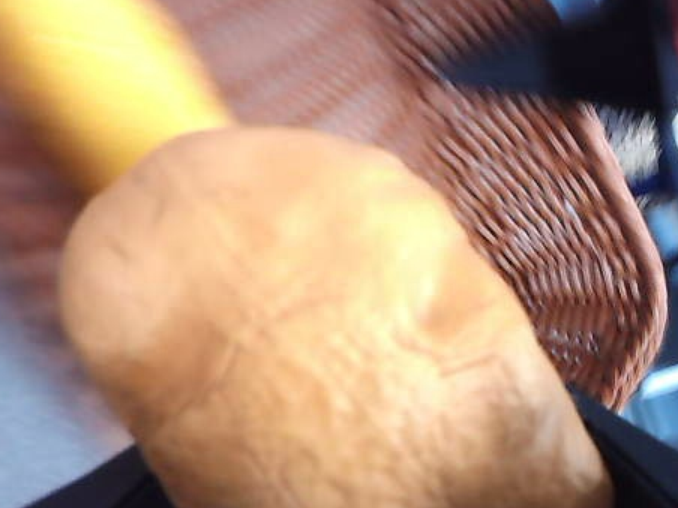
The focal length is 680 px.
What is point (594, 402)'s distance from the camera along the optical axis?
0.130 meters

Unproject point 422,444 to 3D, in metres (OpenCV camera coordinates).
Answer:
(0.012, 0.028, 0.097)

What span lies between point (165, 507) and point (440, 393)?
59 mm

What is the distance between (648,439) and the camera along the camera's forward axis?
0.390ft

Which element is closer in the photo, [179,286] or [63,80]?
[179,286]

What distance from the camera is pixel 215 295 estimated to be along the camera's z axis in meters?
0.097

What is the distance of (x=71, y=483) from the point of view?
0.327 ft

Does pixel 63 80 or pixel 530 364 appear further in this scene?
pixel 63 80

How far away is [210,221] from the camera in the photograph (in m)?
0.098

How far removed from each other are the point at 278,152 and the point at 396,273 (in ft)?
0.084

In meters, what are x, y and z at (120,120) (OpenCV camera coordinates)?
(-0.075, -0.046, 0.244)

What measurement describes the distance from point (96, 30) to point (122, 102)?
0.083 ft

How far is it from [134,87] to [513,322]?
185mm

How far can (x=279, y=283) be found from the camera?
0.317 feet

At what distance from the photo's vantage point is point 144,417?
10.0cm

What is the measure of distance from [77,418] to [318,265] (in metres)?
0.293

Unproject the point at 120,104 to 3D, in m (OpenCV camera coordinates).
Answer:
(-0.075, -0.051, 0.244)

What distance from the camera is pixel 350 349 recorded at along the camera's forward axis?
0.096 metres

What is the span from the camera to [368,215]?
9.9 centimetres

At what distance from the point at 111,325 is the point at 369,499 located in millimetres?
44

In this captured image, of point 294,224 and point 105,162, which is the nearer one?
point 294,224
